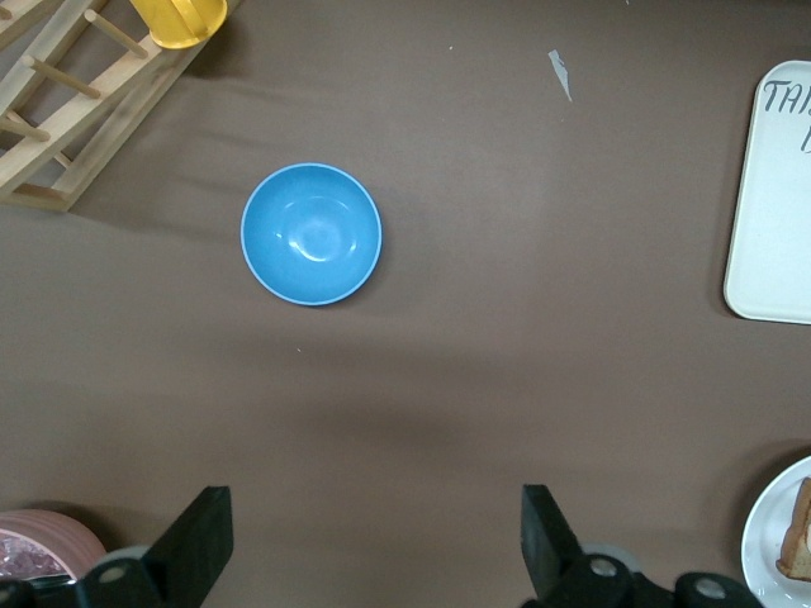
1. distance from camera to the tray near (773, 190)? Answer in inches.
20.2
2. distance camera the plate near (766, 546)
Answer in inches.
21.7
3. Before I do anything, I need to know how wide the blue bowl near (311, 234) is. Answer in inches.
5.3
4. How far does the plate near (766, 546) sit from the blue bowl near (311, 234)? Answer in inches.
24.1
